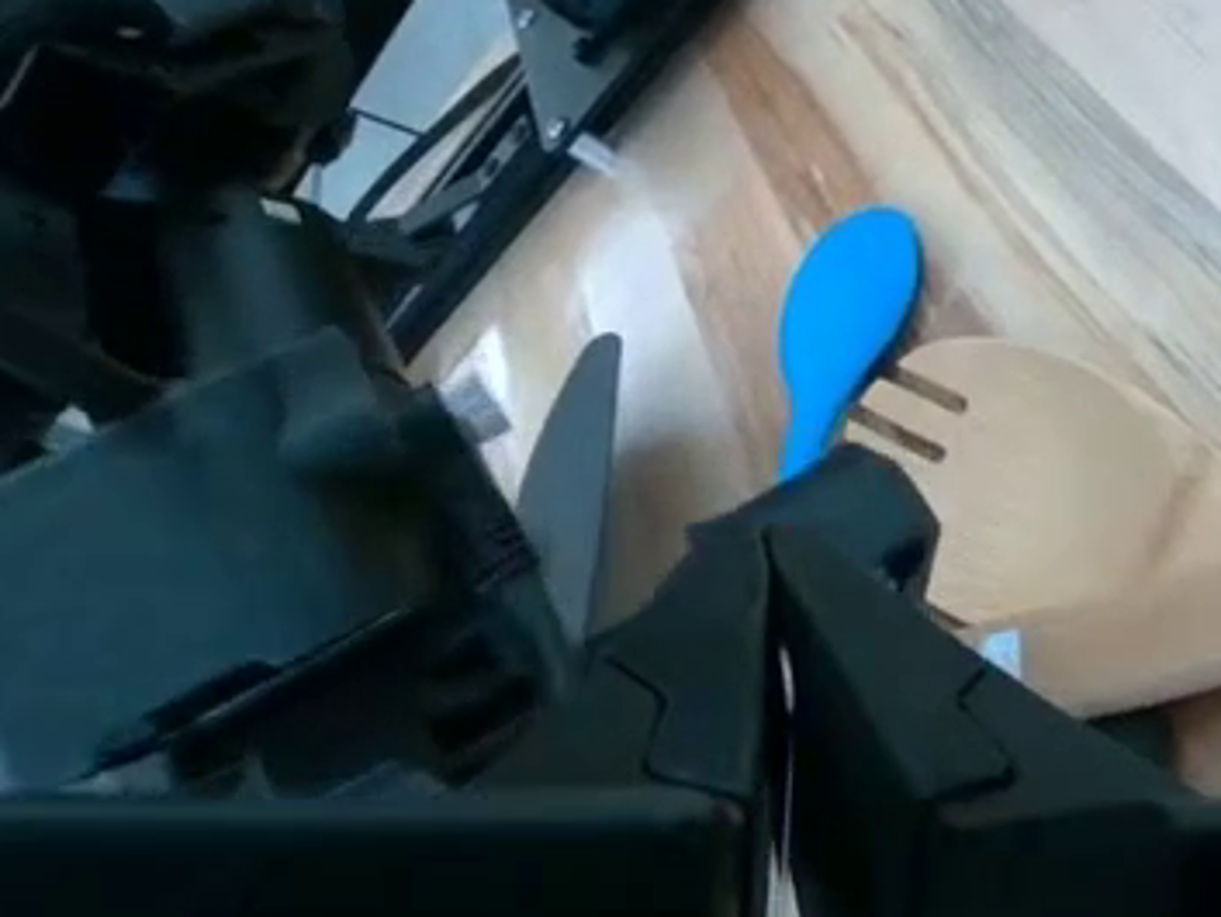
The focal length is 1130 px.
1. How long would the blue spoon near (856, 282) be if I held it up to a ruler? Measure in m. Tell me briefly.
Roughly 0.066 meters.
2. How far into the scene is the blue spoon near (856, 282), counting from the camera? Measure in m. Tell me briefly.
I'd say 0.300 meters.
